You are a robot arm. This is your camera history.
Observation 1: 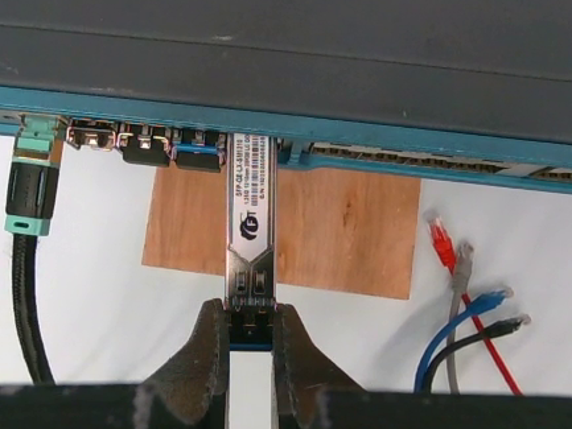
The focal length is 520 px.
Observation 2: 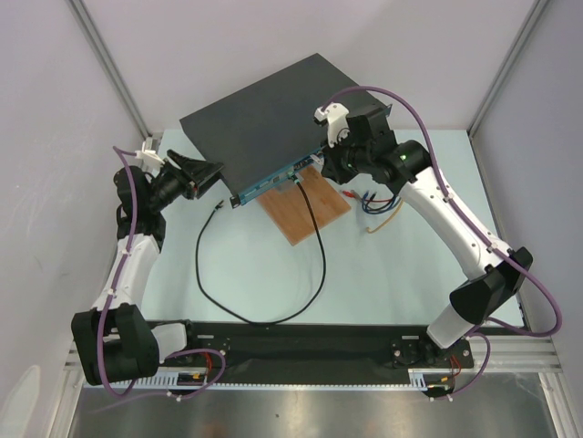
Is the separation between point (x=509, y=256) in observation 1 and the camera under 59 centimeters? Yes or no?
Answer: Yes.
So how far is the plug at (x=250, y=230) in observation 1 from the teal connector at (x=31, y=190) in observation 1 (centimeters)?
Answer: ~6.6 centimeters
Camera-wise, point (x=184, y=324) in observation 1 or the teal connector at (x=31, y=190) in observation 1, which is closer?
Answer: That's the teal connector at (x=31, y=190) in observation 1.
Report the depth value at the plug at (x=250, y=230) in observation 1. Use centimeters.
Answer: Close to 14.1 centimeters.
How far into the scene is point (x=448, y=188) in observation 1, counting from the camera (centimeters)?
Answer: That's 43.8 centimeters.
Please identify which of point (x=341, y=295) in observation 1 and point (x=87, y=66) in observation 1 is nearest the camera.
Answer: Point (x=87, y=66) in observation 1 is in front.
